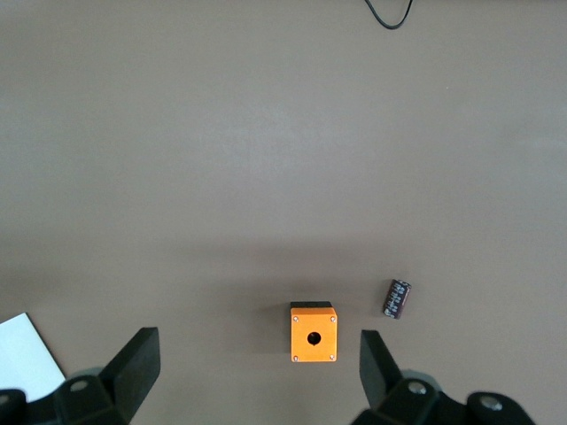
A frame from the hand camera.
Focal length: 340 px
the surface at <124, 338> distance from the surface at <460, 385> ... 23.9 in.
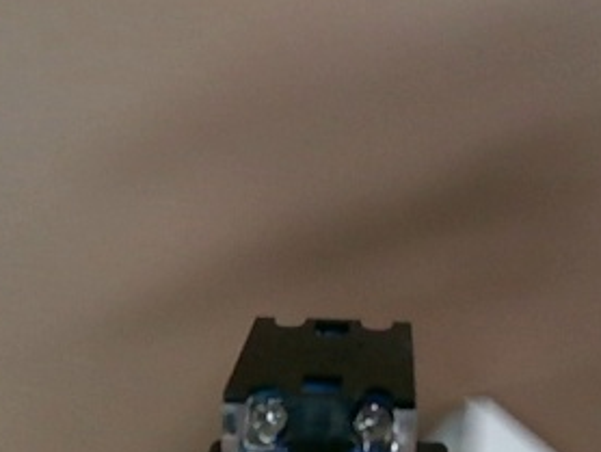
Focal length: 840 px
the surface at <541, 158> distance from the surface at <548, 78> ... 1.9 in.
